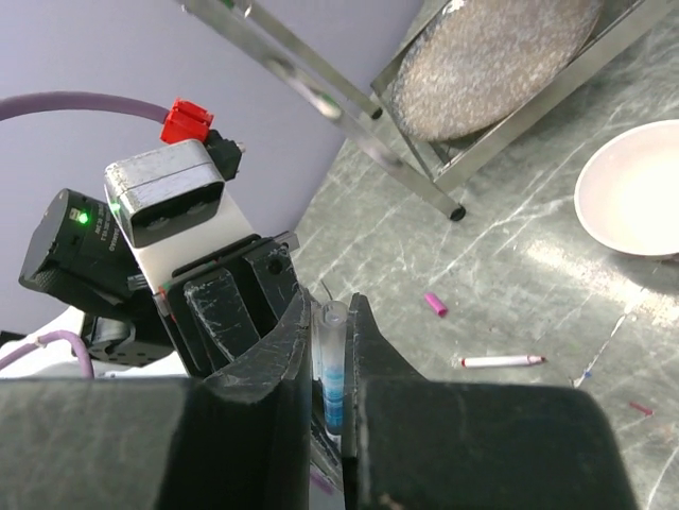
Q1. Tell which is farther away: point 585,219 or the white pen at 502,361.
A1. The white pen at 502,361

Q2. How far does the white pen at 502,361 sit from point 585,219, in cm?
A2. Approximately 16.1 cm

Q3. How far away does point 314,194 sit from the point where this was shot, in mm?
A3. Approximately 779 mm

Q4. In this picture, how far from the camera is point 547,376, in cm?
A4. Approximately 39.4 cm

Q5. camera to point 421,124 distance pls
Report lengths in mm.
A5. Approximately 542 mm

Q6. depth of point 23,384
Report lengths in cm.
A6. Approximately 3.4 cm

